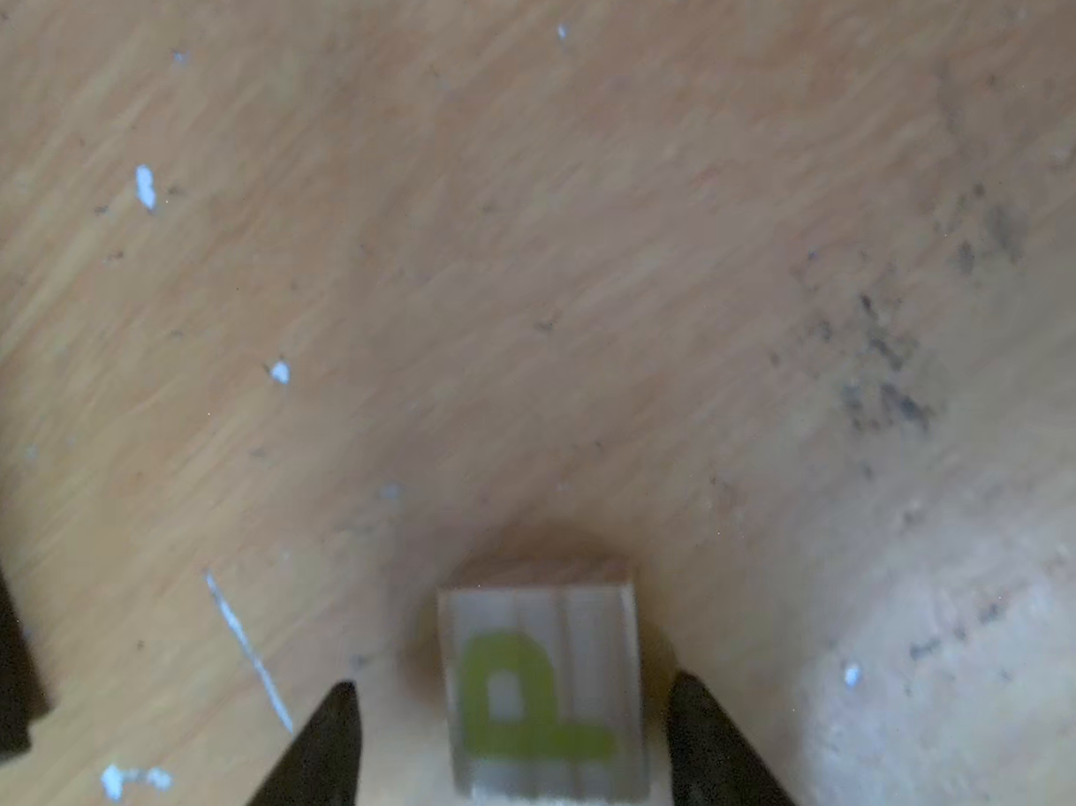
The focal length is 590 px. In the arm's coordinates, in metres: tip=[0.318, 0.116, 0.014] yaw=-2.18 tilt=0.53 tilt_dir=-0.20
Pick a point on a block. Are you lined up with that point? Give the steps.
Block: pixel (534, 619)
Spot straight below the gripper: (493, 715)
Offset right in the image ≈ 0.007 m
Offset up in the image ≈ 0.016 m
Image right, in the arm's axes = (cos(yaw), sin(yaw)) = (cos(-2.18), sin(-2.18)) = (-0.572, -0.820)
Image up, in the arm's axes = (-sin(yaw), cos(yaw)) = (0.820, -0.572)
Move = offset right * image right + offset up * image up = 0.007 * (-0.572, -0.820) + 0.016 * (0.820, -0.572) = (0.009, -0.015) m
New position = tip + move = (0.318, 0.116) + (0.009, -0.015) = (0.327, 0.101) m
Length of the move = sqrt(0.009^2 + (-0.015)^2) = 0.017 m
Lined up (within 0.02 m)? 0.017 < 0.02, so yes
